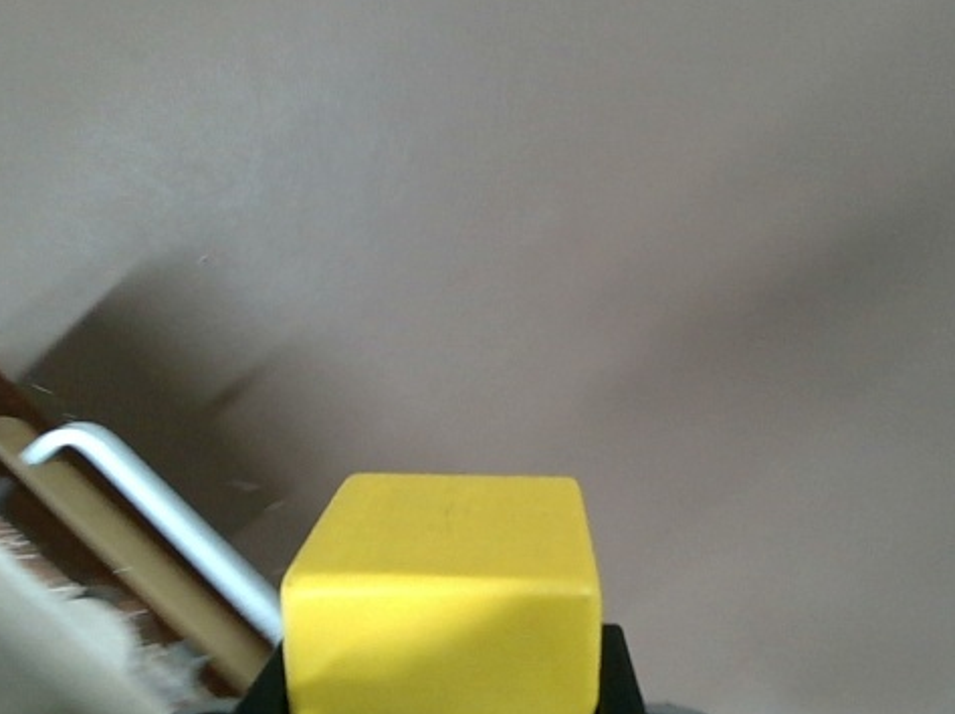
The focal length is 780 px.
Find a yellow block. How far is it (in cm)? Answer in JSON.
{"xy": [441, 593], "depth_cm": 11.6}
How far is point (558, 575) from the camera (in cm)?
11.8
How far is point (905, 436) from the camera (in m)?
0.507
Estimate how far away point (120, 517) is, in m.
0.371
